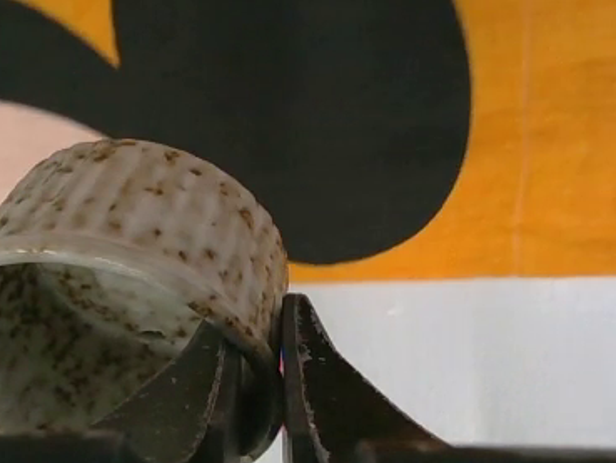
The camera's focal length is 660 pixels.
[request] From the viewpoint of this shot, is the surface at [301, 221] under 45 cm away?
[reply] yes
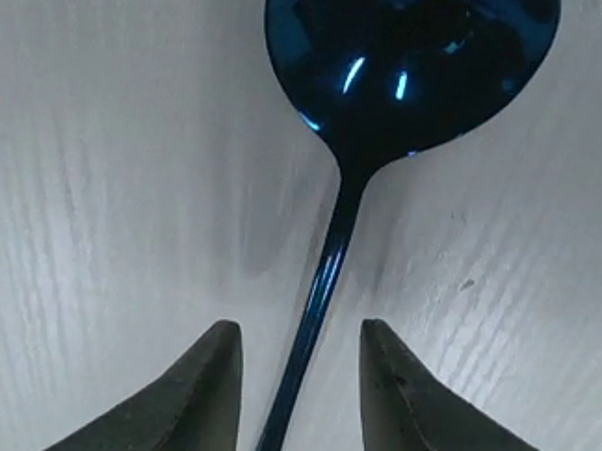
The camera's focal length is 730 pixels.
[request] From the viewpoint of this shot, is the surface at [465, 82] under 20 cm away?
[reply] yes
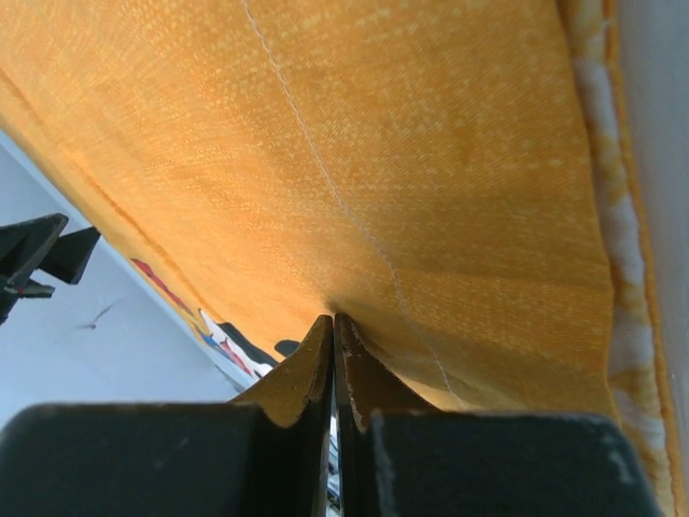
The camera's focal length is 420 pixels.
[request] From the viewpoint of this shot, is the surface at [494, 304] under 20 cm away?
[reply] yes
